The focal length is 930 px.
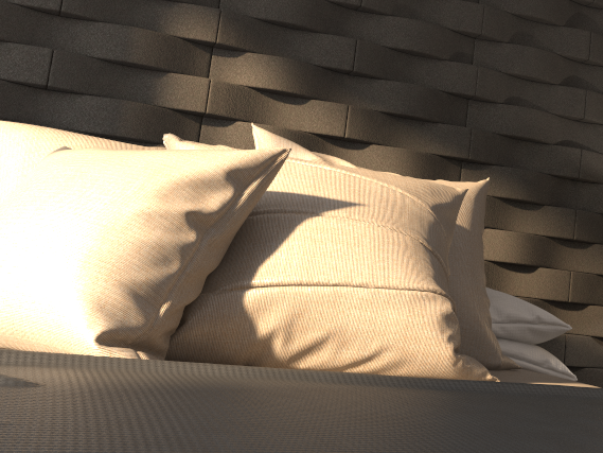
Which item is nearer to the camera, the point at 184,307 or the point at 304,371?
the point at 304,371

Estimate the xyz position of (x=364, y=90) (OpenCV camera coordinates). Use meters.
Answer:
(0.18, -0.40, 2.77)

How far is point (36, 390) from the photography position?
100cm

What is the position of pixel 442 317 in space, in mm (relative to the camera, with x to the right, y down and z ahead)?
(245, 160, 1631)

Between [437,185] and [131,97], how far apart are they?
3.33ft

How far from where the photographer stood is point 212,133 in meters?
2.66

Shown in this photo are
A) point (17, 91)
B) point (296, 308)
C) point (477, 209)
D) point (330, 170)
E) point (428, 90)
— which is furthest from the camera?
point (428, 90)

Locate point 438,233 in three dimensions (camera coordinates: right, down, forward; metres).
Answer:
(0.27, 0.02, 1.81)

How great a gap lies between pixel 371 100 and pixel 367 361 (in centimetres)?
130

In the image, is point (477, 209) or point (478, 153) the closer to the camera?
point (477, 209)

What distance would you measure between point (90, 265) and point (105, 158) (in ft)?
0.83

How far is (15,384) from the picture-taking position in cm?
102

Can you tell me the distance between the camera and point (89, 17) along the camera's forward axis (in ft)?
8.38

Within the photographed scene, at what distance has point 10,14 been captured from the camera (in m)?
2.51

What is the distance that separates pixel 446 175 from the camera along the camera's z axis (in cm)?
283

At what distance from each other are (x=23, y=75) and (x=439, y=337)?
4.64 feet

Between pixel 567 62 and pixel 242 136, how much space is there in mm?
1111

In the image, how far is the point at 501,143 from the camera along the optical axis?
287 cm

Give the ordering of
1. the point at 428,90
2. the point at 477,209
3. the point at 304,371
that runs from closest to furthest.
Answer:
1. the point at 304,371
2. the point at 477,209
3. the point at 428,90

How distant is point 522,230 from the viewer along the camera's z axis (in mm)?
2897

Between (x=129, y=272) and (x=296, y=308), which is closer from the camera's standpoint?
(x=129, y=272)

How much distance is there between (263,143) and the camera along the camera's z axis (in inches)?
86.9

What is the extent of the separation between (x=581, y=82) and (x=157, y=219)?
192 cm
